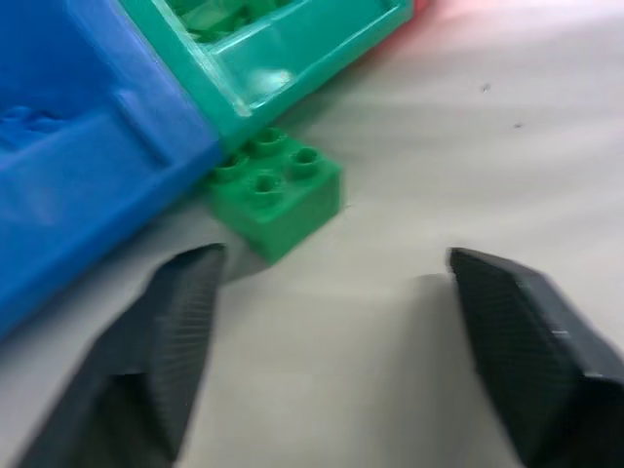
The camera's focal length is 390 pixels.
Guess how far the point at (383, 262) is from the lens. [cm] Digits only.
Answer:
11.7
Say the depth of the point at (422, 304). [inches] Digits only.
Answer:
4.1
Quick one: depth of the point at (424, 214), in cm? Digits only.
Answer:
12.8
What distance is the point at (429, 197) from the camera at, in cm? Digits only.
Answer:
13.3
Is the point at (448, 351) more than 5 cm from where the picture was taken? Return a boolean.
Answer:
True
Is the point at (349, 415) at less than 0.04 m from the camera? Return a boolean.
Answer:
False
